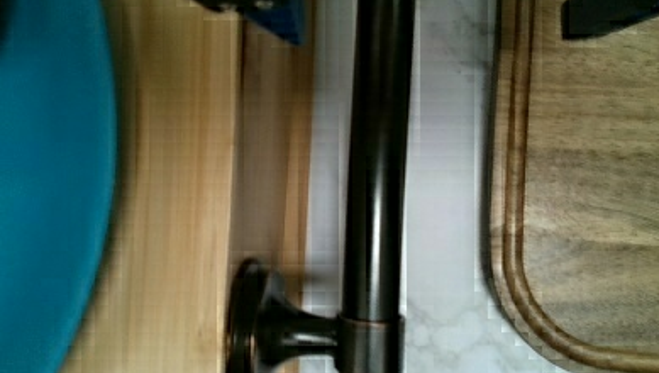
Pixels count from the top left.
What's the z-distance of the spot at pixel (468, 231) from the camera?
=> I'd say 266 mm.
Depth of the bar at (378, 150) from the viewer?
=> Estimated at 185 mm.
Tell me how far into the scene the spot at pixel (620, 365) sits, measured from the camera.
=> It's roughly 241 mm from the lens.
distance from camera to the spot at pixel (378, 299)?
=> Approximately 185 mm.
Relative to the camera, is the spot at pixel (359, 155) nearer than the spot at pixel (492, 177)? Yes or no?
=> yes
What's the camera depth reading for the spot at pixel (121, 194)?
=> The spot at pixel (121, 194) sits about 154 mm away.
